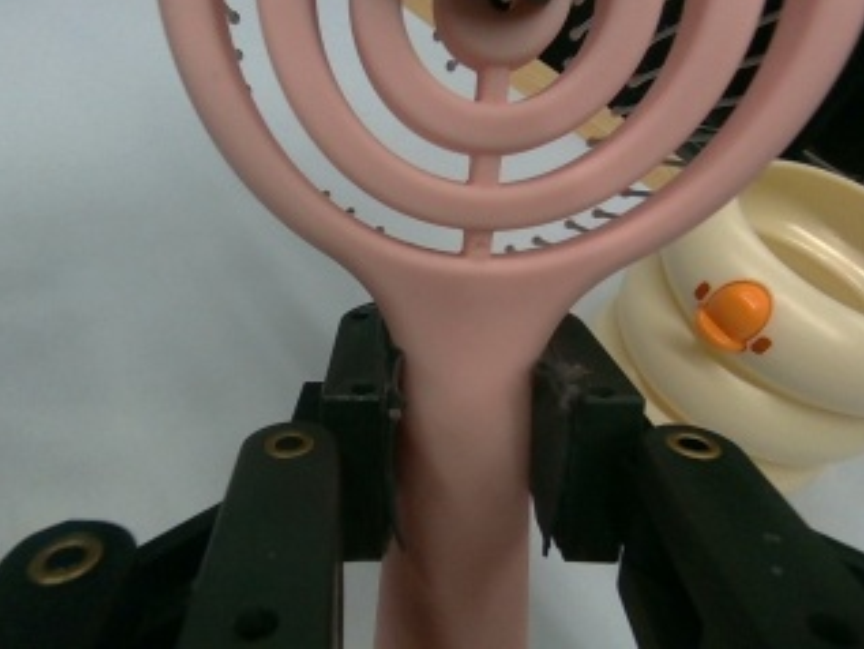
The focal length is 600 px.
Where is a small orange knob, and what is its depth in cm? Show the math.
Position in the image: (731, 314)
Endpoints: (710, 340), (758, 285)
Apparent span = √((758 − 710)² + (340 − 285)²) = 73 px
True span ≈ 2.0 cm
Distance from the camera = focal length × true span / apparent span = 600 × 2.0 / 73 = 16.4 cm
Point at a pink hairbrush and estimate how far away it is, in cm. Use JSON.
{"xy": [475, 301], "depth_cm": 7.5}
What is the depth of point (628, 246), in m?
0.073
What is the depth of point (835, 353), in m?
0.163
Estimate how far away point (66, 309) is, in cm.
22.7
